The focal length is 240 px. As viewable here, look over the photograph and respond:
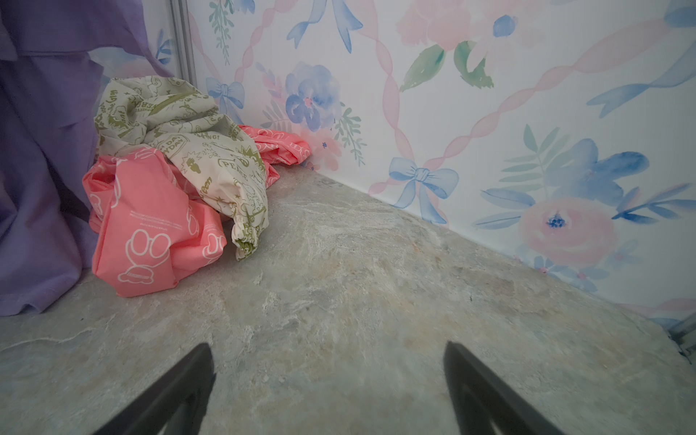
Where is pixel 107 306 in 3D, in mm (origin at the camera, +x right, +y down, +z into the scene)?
(-250, 94, 275)

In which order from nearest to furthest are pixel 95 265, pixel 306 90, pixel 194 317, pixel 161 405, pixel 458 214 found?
pixel 161 405 → pixel 95 265 → pixel 194 317 → pixel 458 214 → pixel 306 90

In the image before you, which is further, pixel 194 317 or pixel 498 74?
pixel 498 74

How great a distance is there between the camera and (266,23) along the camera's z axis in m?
0.54

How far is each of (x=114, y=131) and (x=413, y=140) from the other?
53.2 cm

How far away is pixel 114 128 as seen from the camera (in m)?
0.40

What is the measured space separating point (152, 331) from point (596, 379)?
54.3 cm

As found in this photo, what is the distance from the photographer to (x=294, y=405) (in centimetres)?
23.5

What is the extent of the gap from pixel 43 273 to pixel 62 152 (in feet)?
0.40

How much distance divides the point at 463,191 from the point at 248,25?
0.59 meters

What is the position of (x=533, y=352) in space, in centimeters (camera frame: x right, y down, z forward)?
(27.4, 17.0, 32.6)

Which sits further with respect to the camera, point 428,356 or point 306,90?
point 306,90

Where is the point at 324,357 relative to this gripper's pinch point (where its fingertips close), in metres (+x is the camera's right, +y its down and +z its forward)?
(-0.004, 0.097, 0.180)

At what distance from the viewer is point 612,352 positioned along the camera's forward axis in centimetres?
35.0

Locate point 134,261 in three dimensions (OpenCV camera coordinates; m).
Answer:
(-0.191, 0.041, 0.240)

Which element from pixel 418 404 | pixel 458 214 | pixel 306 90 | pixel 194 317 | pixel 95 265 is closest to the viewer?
pixel 95 265

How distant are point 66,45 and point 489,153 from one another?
585mm

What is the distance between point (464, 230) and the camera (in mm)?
531

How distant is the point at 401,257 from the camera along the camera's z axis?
1.390ft

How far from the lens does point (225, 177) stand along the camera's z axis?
1.003 feet

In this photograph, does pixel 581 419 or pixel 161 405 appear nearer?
pixel 161 405

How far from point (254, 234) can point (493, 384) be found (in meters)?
0.29

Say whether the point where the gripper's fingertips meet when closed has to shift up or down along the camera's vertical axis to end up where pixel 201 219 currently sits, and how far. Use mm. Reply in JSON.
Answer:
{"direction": "up", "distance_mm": 48}

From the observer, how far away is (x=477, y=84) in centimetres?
42.0

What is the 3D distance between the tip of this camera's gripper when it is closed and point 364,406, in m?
0.20

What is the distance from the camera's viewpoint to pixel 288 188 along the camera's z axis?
1.731ft

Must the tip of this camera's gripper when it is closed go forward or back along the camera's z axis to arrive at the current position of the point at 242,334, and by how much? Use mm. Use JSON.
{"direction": "forward", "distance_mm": 183}
